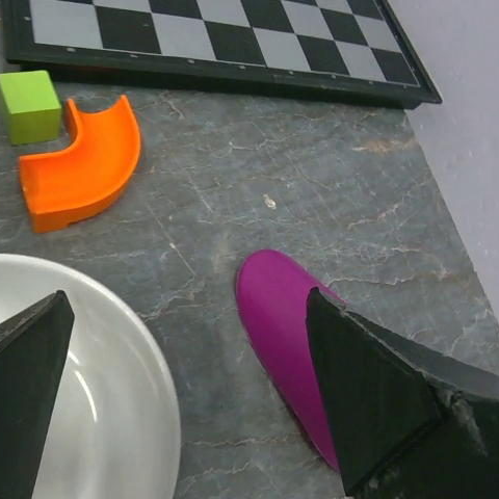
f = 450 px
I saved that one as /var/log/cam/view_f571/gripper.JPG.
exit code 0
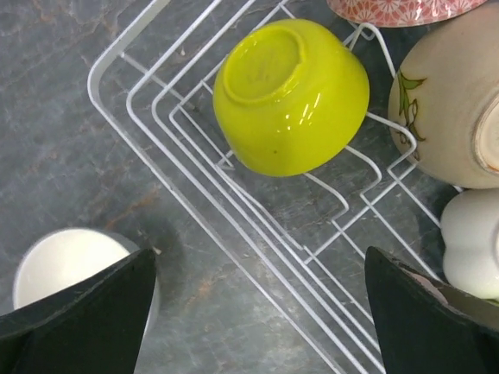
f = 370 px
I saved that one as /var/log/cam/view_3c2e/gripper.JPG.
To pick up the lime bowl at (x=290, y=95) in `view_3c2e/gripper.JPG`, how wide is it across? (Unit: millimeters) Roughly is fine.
98
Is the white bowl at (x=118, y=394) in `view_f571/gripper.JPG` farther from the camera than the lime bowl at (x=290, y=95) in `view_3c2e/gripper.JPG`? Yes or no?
no
